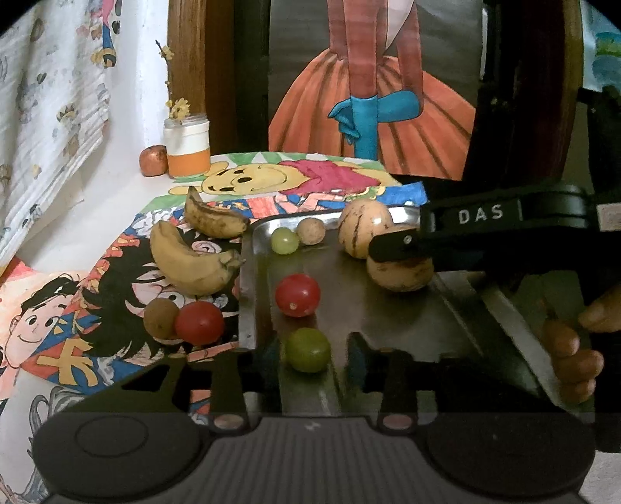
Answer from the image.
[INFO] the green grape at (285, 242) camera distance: 25.6 centimeters
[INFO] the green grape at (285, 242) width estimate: 2.5 centimeters
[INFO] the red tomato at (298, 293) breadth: 3.0 centimeters
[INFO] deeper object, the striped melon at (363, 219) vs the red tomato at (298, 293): the striped melon
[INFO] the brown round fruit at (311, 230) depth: 26.2 centimeters
